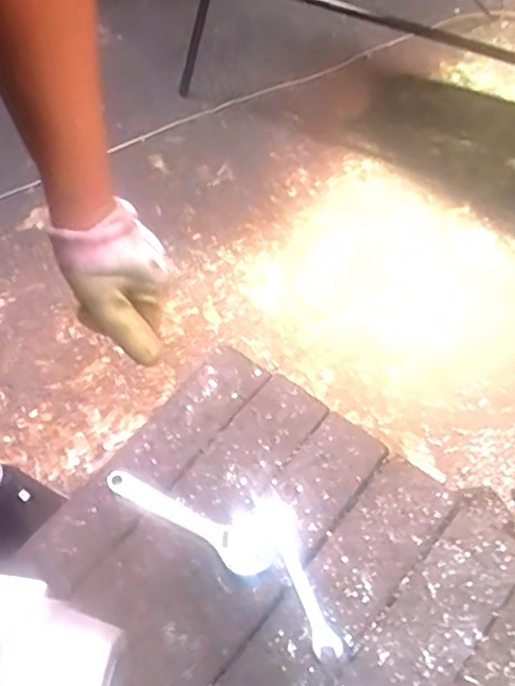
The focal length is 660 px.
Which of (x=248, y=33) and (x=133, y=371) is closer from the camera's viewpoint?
(x=133, y=371)

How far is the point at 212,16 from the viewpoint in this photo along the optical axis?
149.4 cm

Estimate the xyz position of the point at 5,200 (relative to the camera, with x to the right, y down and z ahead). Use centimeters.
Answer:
(-50.3, -28.5, 129.1)

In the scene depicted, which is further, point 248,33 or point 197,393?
point 248,33

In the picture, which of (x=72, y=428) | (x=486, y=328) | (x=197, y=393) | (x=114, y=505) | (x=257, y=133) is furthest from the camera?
(x=257, y=133)

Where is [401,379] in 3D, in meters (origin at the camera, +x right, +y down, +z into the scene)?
(0.240, 0.062, 1.127)

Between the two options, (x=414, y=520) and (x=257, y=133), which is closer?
(x=414, y=520)

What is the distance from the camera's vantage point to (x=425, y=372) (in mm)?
1133

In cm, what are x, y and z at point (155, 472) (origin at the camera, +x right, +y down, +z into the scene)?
(-11.4, 14.4, 73.0)

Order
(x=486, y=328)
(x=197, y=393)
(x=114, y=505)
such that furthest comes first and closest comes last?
(x=486, y=328), (x=197, y=393), (x=114, y=505)

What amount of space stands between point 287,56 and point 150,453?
112.6 centimetres

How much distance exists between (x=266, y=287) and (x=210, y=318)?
0.12m

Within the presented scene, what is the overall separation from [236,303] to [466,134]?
603mm

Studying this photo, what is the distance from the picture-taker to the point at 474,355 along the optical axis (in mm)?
1189

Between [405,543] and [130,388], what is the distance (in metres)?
0.57

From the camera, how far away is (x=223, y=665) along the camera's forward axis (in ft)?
2.04

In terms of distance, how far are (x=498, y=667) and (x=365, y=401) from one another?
1.621ft

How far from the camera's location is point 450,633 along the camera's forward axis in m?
0.65

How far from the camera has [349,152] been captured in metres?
1.32

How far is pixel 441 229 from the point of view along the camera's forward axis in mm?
1294

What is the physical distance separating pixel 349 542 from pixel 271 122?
3.167 feet

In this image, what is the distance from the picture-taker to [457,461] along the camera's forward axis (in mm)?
1039

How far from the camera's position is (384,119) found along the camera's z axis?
4.363 ft
